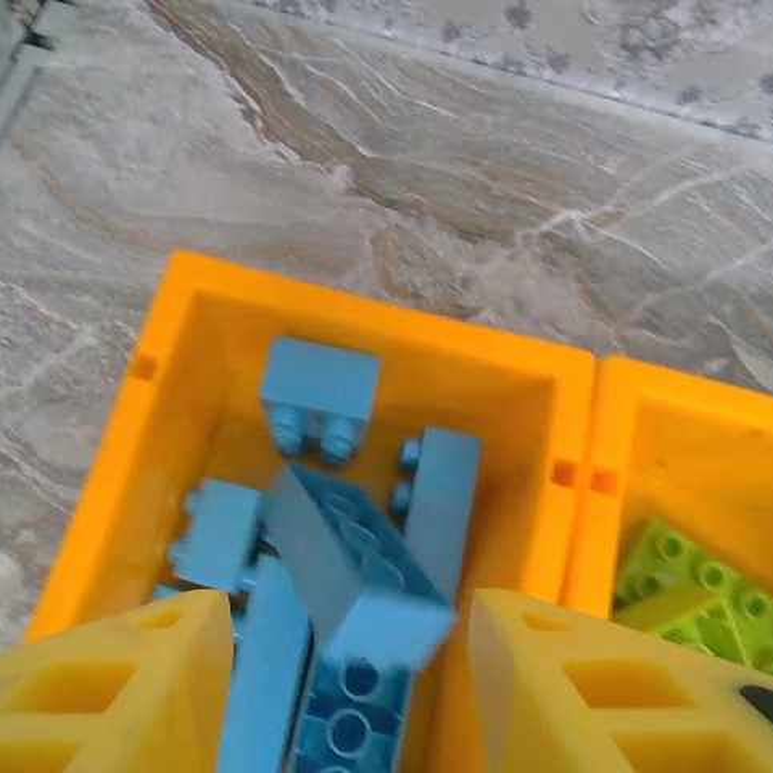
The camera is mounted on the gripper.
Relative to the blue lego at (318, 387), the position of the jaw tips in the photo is lower.
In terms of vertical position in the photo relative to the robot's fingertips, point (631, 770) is further down.
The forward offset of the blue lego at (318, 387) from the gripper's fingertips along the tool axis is 4 inches.
